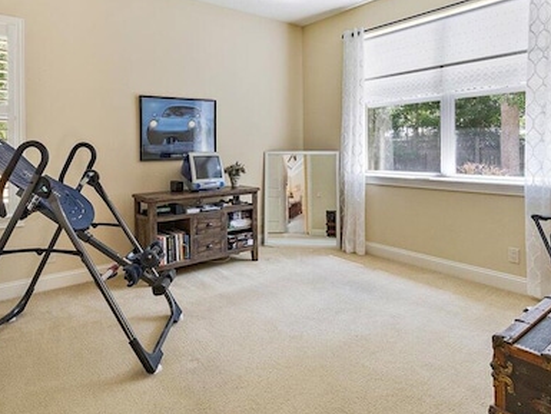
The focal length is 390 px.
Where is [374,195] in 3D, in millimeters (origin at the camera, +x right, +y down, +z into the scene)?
(1112, -153, 4680)

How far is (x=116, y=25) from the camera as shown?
355cm

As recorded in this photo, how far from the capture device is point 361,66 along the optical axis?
14.8ft

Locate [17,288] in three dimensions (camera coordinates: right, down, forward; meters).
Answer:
(-2.18, 0.68, 3.14)

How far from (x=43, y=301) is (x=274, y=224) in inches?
111

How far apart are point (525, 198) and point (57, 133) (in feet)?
13.1

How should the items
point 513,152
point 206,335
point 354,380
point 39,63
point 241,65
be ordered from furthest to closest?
point 241,65 > point 513,152 > point 39,63 > point 206,335 > point 354,380

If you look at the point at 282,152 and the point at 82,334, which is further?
the point at 282,152

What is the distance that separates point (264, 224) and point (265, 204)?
0.26m

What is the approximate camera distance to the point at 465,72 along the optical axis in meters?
3.83

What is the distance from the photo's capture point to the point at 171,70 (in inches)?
157

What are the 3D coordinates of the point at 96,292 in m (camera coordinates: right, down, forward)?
(-1.56, 0.74, 3.32)

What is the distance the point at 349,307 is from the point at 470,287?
128 centimetres

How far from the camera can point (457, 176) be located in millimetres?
4016

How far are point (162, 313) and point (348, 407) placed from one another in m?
1.55

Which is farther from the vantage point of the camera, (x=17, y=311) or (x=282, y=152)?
(x=282, y=152)

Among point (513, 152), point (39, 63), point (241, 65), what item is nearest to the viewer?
point (39, 63)

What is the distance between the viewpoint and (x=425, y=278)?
3952mm

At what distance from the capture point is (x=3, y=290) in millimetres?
3068

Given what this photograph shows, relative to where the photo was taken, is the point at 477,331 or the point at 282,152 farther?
the point at 282,152

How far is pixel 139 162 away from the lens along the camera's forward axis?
12.7ft

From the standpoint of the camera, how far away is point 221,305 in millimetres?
3121

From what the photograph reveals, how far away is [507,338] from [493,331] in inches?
64.7
